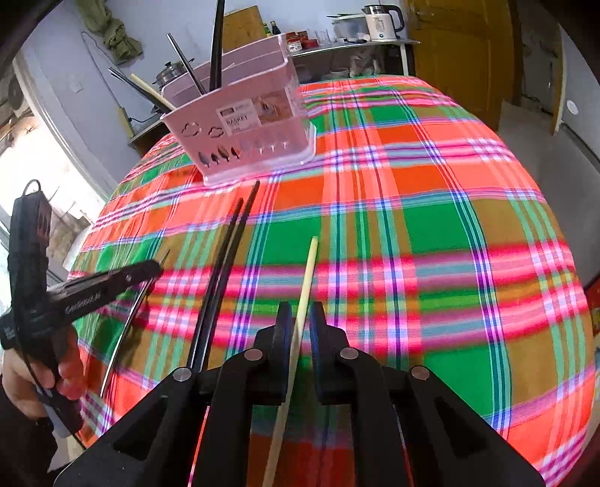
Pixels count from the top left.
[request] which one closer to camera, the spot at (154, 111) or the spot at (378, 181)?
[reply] the spot at (378, 181)
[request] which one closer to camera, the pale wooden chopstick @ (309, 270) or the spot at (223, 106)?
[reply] the pale wooden chopstick @ (309, 270)
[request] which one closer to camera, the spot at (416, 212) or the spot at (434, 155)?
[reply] the spot at (416, 212)
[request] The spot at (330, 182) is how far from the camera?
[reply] ~20.3 cm
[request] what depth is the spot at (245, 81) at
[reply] ~16.1 cm
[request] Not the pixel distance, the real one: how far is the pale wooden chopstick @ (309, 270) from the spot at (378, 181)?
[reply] ~10.1 cm
